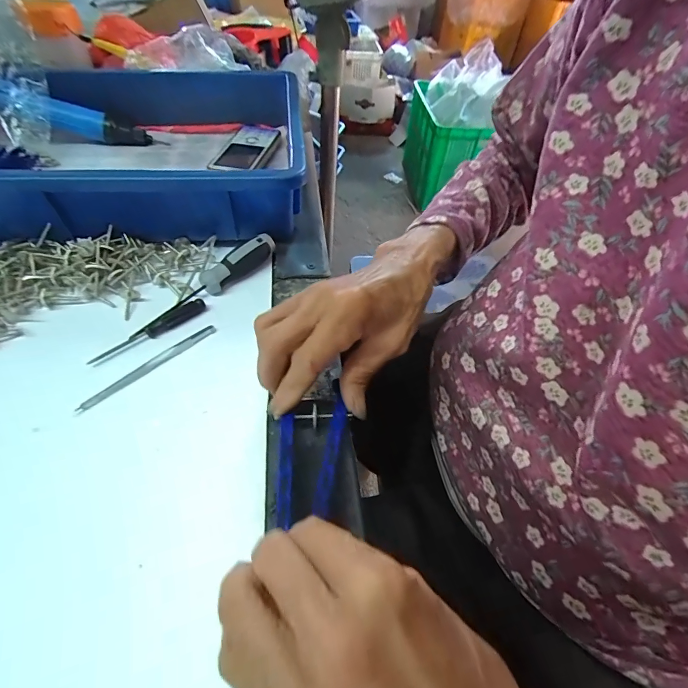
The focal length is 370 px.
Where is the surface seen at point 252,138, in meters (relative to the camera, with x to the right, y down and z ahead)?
(-0.118, -0.266, 0.485)

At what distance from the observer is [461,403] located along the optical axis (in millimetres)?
253

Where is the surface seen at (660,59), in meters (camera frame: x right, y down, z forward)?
(0.128, -0.115, 0.151)

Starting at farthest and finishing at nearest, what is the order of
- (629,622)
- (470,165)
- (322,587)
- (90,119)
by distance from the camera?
(90,119) > (470,165) > (629,622) > (322,587)

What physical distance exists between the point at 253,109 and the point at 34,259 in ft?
1.137

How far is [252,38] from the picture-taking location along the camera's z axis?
72.9 cm

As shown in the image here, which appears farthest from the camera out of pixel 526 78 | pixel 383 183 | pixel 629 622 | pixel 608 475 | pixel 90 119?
pixel 383 183

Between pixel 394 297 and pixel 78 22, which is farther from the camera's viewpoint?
pixel 78 22

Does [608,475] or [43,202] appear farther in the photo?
[43,202]

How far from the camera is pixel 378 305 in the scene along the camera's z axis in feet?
0.693

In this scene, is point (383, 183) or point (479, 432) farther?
point (383, 183)

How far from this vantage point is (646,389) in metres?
0.143

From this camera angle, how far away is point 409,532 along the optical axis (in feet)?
0.933

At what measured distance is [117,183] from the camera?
30.8 cm

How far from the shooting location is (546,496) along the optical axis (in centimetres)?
19.8

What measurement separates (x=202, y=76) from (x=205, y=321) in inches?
14.98

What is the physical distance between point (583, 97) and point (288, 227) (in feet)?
0.866

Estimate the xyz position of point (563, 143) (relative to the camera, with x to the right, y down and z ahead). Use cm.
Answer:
(11.0, -10.0, 18.8)

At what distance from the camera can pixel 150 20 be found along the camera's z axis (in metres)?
0.659

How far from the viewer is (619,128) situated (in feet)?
0.558

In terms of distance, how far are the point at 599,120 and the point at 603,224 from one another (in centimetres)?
4.8

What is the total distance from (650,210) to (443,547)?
24.3 cm

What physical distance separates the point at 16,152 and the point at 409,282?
0.483m
